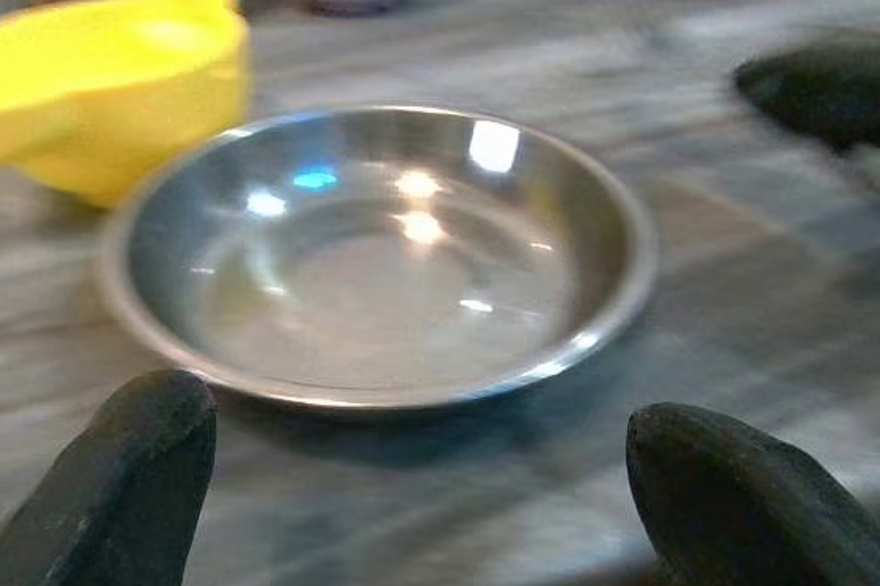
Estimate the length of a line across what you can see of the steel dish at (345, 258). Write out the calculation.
Real size ≈ 15.6 cm
Opposite edges: (97, 258), (656, 258)
Size in pixels = 656 − 97 = 559 px
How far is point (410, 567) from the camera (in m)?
0.145
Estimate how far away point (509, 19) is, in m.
0.413
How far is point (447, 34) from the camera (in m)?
0.396
